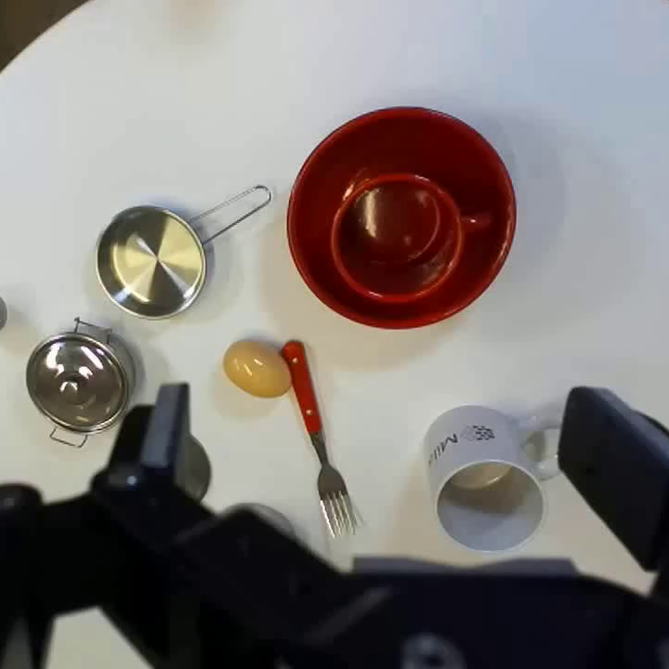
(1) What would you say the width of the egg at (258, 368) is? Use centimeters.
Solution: Somewhere near 4.3 cm.
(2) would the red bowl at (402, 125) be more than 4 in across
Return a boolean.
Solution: true
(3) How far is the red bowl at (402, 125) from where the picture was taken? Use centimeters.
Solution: Roughly 49.7 cm.
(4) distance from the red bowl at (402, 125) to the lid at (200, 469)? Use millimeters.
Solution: ~357 mm
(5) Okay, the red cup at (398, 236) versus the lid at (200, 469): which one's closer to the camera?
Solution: The red cup, it seems.
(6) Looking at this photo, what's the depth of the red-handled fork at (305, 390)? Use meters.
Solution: It's 0.597 m away.
